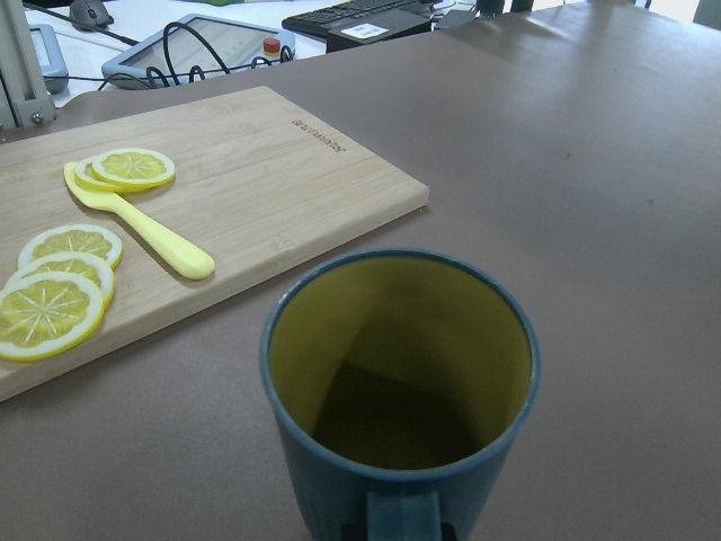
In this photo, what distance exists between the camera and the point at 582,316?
1.180 ft

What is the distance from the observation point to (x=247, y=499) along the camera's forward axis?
0.239 metres

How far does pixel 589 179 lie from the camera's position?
0.509 meters

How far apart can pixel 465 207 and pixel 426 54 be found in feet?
1.276

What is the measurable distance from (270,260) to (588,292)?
228mm

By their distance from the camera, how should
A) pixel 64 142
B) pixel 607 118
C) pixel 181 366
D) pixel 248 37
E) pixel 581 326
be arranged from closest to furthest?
pixel 181 366, pixel 581 326, pixel 64 142, pixel 607 118, pixel 248 37

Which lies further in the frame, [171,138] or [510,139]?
[510,139]

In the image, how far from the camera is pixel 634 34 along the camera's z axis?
3.101ft

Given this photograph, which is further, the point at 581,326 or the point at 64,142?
the point at 64,142

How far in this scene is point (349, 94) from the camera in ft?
1.990

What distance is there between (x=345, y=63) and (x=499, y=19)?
0.401 meters

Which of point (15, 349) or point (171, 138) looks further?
point (171, 138)

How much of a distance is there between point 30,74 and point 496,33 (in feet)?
2.272

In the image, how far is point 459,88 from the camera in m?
0.657

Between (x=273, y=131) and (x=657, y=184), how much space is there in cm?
37.8

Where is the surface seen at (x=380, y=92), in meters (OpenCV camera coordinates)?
(0.023, -0.213, 0.619)

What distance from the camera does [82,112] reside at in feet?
1.615

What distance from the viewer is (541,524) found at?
0.246 m

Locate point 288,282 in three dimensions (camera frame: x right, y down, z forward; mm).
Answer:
(-49, 6, 354)

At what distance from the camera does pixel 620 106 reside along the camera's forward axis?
666 mm

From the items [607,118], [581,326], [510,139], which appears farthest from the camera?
[607,118]

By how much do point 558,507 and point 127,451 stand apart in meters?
0.209

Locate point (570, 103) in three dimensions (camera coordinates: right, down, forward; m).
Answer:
(0.264, -0.215, 0.659)
